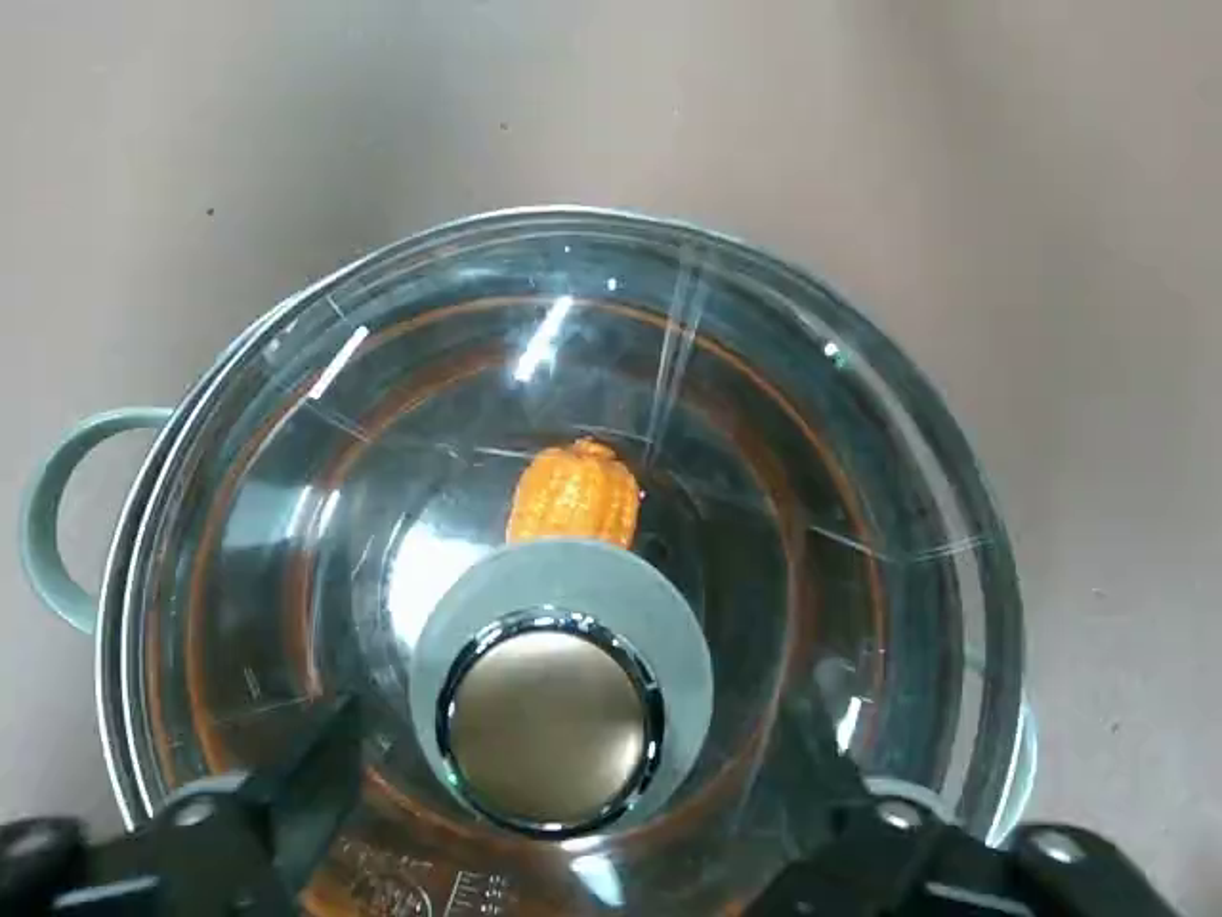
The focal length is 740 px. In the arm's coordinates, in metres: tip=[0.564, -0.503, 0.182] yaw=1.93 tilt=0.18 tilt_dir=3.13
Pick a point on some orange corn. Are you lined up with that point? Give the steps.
Orange corn: at (575, 491)
Spot straight below the gripper: (575, 709)
Offset right in the image ~ 0.000 m
Offset up in the image ~ 0.046 m
Image right, in the arm's axes = (cos(yaw), sin(yaw)) = (cos(1.93), sin(1.93)) = (-0.352, 0.936)
Image up, in the arm's axes = (-sin(yaw), cos(yaw)) = (-0.936, -0.352)
Move = offset right * image right + offset up * image up = 0.000 * (-0.352, 0.936) + 0.046 * (-0.936, -0.352) = (-0.043, -0.016) m
Target = tip + move = (0.564, -0.503) + (-0.043, -0.016) = (0.521, -0.519) m
Length of the move = sqrt((-0.043)**2 + (-0.016)**2) = 0.046 m
Lined up (within 0.02 m)? 0.046 >= 0.02, so no
